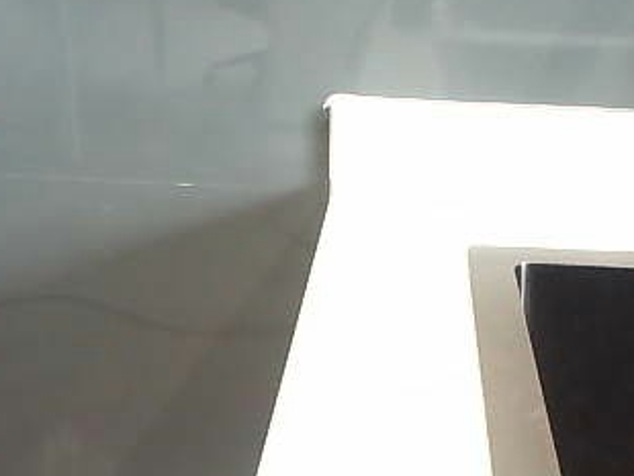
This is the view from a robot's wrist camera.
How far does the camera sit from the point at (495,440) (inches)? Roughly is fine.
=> Around 13 in
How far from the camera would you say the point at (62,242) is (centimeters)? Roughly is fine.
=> Around 67 cm
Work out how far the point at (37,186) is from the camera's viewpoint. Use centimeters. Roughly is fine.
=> Around 66 cm
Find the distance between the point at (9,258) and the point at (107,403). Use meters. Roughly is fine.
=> Around 0.13 m
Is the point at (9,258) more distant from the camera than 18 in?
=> Yes
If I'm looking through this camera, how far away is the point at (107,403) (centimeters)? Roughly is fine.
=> Around 72 cm
